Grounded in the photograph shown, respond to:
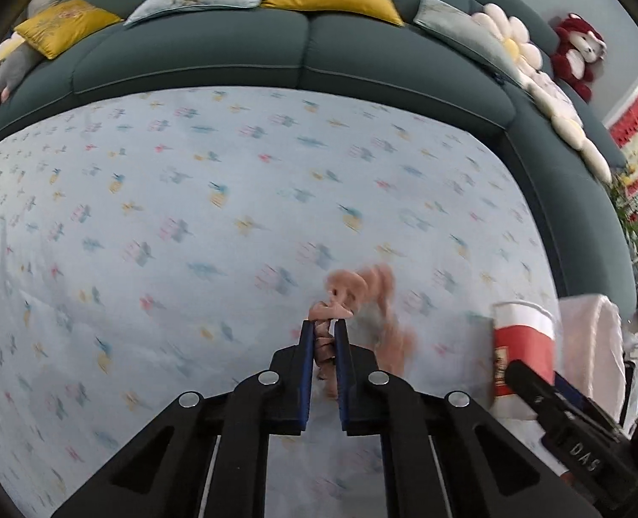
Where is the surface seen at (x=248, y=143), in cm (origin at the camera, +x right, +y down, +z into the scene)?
(-5.9, -9.7, 19.9)

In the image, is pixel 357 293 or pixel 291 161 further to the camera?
pixel 291 161

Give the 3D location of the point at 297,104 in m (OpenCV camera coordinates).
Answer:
(-0.022, -0.158, 0.232)

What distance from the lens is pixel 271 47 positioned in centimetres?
46.3

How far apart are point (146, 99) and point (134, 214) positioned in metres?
0.166

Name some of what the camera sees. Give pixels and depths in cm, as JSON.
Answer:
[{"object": "pink scrunchie", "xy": [357, 294], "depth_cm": 13.5}, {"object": "floral tablecloth", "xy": [196, 222], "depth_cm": 16.3}]

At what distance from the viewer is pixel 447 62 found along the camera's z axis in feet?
1.732

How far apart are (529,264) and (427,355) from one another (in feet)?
0.566

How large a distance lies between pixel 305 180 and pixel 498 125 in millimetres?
828

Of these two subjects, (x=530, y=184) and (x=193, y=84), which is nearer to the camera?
(x=193, y=84)

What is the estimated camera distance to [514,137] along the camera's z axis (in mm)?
603

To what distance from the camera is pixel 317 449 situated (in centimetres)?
12.1

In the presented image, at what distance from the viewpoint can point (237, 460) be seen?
4.4cm

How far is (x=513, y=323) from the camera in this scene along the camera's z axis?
5.73 inches

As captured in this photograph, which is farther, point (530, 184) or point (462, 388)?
point (530, 184)

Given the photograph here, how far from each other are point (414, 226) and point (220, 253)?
144mm

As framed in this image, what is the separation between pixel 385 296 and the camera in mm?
150

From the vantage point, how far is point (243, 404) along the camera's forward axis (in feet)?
0.209
